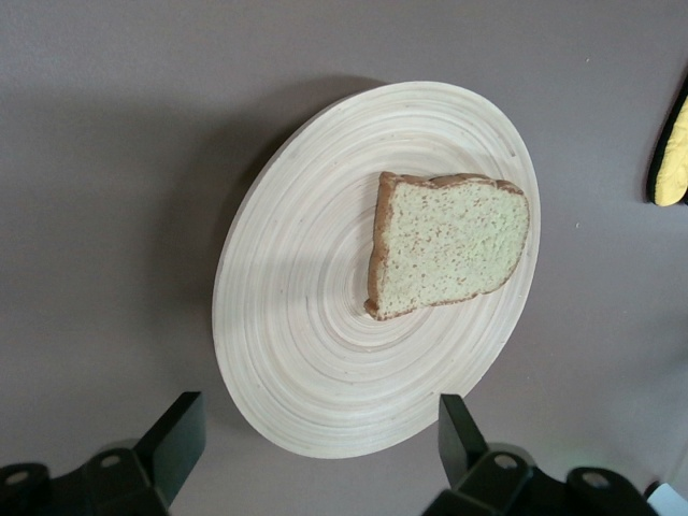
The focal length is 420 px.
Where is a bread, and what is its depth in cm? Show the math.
Pixel: (449, 233)
Opposite edges: (442, 304), (456, 176)
Span in pixels = sqrt((456 - 442)^2 + (304 - 176)^2) = 129 px
Physical span ≈ 11.1 cm
Distance from the camera = focal length * physical span / span in pixels = 420 * 11.1 / 129 = 36.1 cm
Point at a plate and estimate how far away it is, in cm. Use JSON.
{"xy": [333, 382], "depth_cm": 34.6}
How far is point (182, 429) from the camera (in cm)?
13.1
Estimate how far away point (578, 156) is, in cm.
45.4
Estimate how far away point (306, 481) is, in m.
0.396
